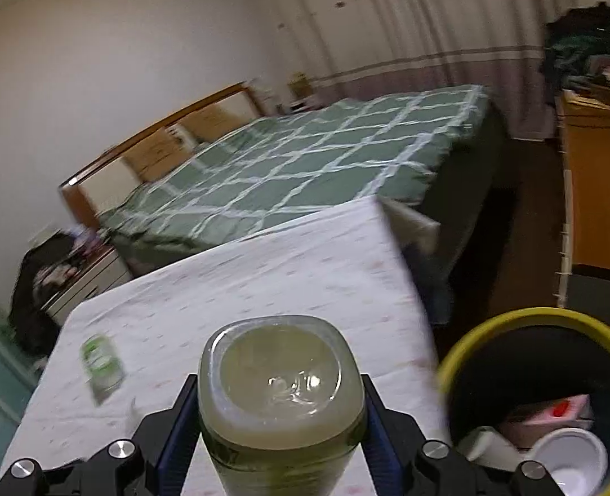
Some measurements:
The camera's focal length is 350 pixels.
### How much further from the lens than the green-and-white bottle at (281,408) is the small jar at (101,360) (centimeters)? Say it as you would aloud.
Twenty-nine centimetres.

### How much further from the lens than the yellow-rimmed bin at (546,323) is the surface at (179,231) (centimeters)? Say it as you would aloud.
One hundred ten centimetres.

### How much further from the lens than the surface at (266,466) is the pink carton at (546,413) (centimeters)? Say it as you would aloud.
Twenty-one centimetres.

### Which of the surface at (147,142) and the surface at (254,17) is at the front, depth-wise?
The surface at (147,142).

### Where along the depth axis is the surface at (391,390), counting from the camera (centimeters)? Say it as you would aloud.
Twenty-six centimetres.

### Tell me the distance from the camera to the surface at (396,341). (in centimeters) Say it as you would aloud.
Thirty centimetres.

